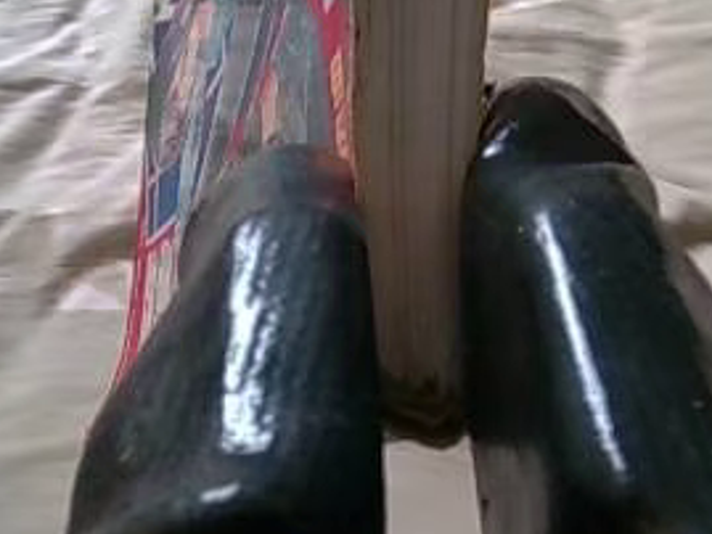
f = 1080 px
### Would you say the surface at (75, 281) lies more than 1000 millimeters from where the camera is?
no

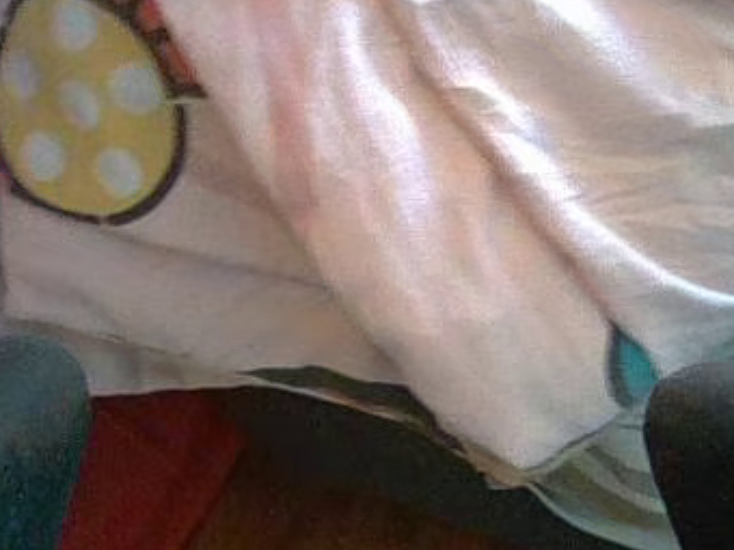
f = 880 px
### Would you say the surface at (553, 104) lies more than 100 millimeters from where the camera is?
yes

